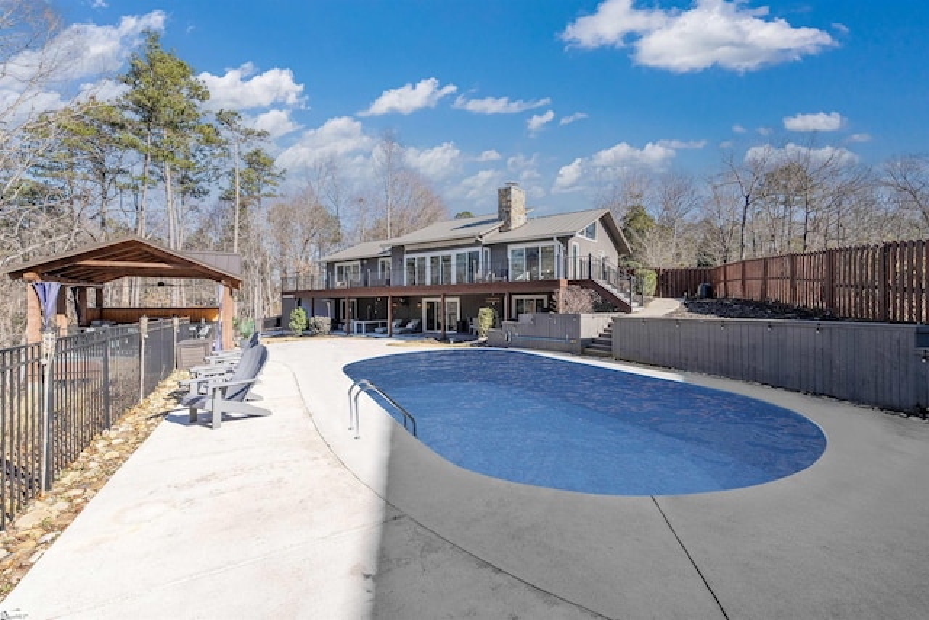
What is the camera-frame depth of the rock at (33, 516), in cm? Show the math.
Edge pixels: (14, 525), (50, 511)
Real size across the view: about 30.7 cm
Size in pixels = sqrt((50 - 14)^2 + (525 - 511)^2) = 39 px
Focal length: about 460 px
Depth = focal length * real size / size in pixels = 460 * 30.7 / 39 = 362.1 cm
